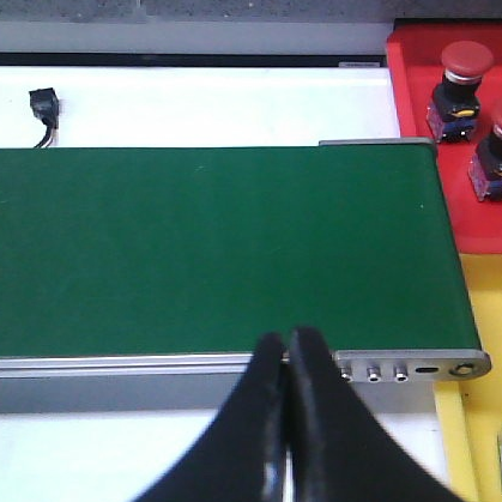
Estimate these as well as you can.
Operator: Would moving the red button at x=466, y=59 left or right bring it to the horizontal centre of the image?
A) right B) left
Robot: B) left
Operator: From this view, does the red button appear narrower than 0.016 m?
A) No B) Yes
Robot: A) No
